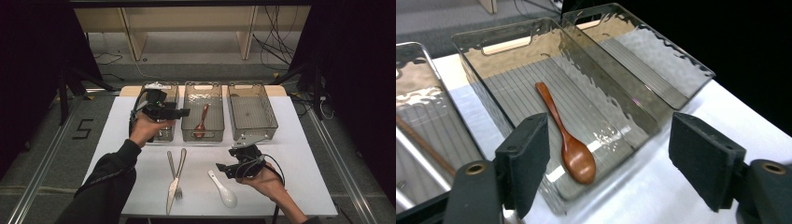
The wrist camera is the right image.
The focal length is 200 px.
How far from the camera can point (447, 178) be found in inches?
8.99

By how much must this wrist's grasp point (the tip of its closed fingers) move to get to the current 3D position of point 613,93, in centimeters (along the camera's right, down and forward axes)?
(1.9, -3.5, 18.6)

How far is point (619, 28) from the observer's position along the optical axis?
0.469 metres

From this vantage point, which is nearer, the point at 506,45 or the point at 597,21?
the point at 506,45

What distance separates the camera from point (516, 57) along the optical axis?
0.354 m

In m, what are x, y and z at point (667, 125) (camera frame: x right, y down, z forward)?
(0.132, 0.024, 0.364)

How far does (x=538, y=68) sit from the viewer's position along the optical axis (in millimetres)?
367

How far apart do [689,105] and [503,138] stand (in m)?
0.353

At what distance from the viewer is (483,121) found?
11.16 inches

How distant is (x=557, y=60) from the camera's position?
38.4 centimetres

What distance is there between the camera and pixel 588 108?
0.341 metres

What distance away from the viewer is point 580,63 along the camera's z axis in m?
0.332

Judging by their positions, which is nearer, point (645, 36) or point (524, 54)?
point (524, 54)

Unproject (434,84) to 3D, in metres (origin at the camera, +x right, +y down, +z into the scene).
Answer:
(-0.227, -0.040, 0.286)

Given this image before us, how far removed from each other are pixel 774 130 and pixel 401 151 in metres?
0.645

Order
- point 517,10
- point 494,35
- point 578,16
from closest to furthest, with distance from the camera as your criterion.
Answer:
point 494,35 → point 578,16 → point 517,10

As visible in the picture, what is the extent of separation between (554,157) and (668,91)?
0.273m

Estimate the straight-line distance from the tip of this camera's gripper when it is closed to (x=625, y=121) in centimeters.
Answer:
19.3

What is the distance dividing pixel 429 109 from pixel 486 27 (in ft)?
4.517

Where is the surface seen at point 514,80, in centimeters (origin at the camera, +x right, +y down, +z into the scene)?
(-13.3, -5.3, 33.8)

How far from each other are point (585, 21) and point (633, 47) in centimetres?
12.2

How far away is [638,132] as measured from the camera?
0.955ft

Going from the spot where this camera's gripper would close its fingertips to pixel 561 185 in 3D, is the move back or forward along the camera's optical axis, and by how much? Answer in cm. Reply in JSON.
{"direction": "forward", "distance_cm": 14.4}

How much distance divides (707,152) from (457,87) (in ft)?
1.129

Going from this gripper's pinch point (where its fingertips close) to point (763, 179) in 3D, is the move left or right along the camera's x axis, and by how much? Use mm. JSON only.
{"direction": "right", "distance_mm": 39}

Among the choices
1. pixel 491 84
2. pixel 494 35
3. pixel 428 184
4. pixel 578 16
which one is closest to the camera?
pixel 428 184

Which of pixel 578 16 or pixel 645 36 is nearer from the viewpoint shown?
pixel 578 16
